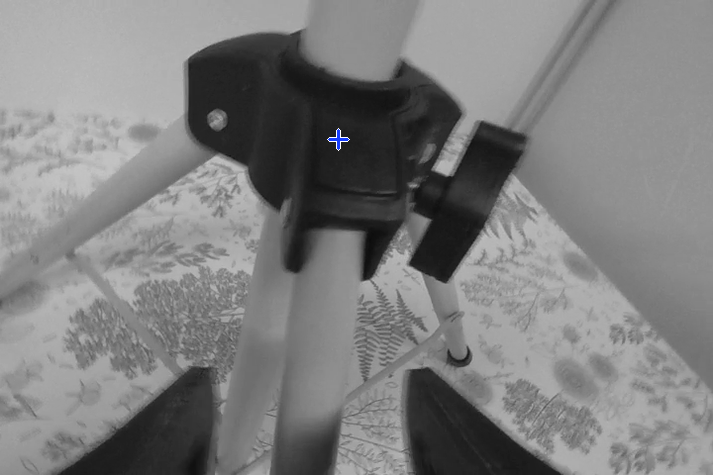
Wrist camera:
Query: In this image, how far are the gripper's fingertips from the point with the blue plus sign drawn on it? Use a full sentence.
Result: The separation between the fingertips and the point with the blue plus sign drawn on it measures 0.055 m.
